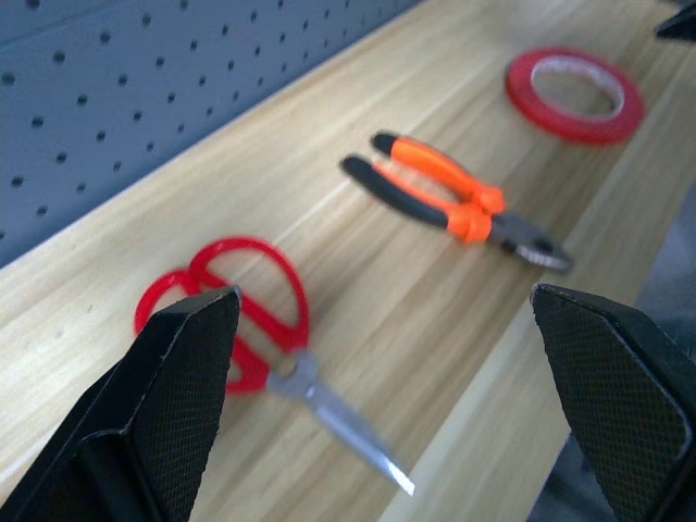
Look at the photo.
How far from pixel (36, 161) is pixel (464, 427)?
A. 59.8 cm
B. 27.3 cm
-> B.
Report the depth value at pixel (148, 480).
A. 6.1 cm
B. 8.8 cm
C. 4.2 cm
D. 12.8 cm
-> A.
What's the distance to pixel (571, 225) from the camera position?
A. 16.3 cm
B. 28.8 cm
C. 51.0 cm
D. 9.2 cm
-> B.
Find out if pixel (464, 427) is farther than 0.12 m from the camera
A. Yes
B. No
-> A.
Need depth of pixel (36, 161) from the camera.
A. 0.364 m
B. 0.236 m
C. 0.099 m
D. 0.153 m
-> B.
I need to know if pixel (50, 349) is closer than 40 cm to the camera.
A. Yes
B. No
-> A.
